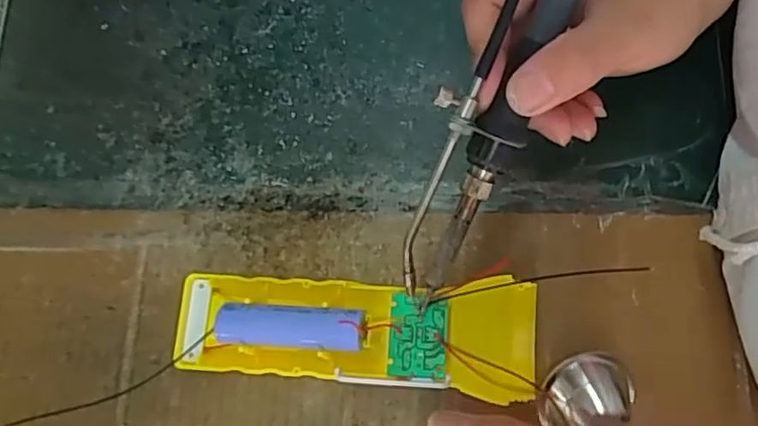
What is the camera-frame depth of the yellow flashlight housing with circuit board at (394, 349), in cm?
27.7
